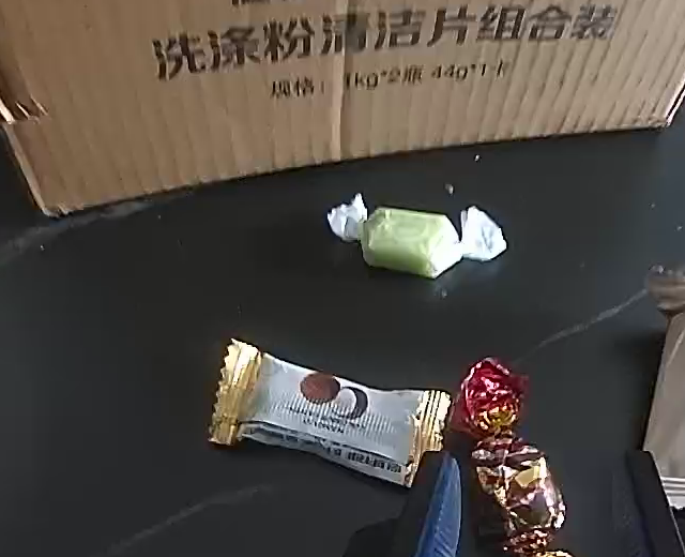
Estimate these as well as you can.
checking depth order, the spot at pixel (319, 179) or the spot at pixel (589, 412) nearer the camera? The spot at pixel (589, 412)
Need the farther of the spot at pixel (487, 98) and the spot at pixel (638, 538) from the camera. The spot at pixel (487, 98)
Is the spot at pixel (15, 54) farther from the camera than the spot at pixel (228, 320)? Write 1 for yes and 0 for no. 0
